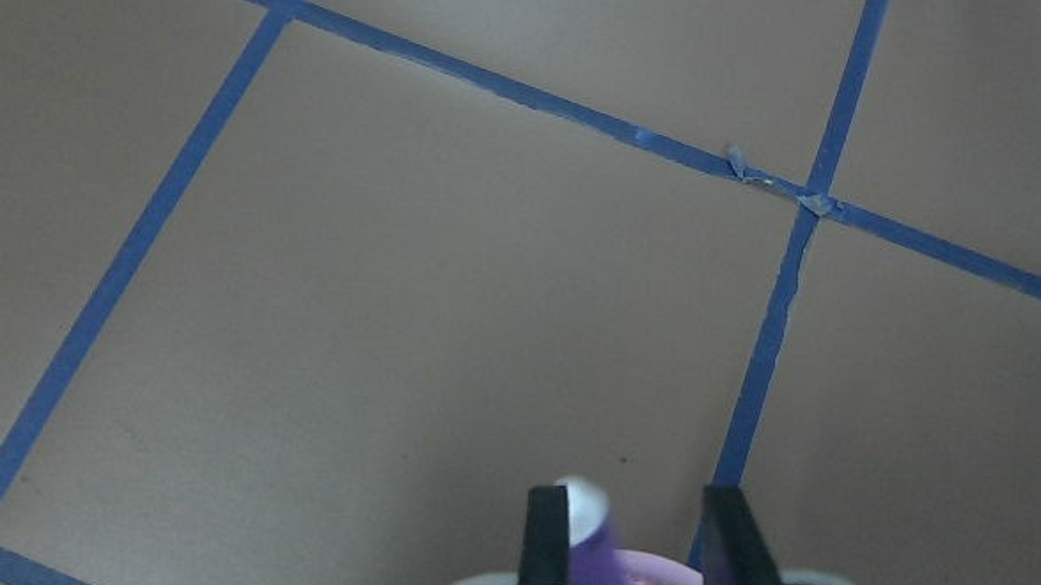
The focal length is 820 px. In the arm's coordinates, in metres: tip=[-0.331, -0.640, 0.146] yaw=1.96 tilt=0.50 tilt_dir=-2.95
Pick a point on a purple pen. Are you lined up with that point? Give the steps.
Purple pen: at (596, 575)
Spot straight below the gripper: (599, 544)
Error right in the picture: about -0.001 m
Error up in the picture: about -0.007 m
Picture right, in the arm's axes = (cos(yaw), sin(yaw)) = (cos(1.96), sin(1.96)) = (-0.379, 0.925)
Picture up, in the arm's axes = (-sin(yaw), cos(yaw)) = (-0.925, -0.379)
Move = error right * picture right + error up * picture up = -0.001 * (-0.379, 0.925) + (-0.007) * (-0.925, -0.379) = (0.007, 0.002) m
New position = tip + move = (-0.331, -0.640) + (0.007, 0.002) = (-0.324, -0.638) m
Distance to move = sqrt(0.007^2 + 0.002^2) = 0.007 m
Lined up (within 0.02 m)? 0.007 < 0.02, so yes
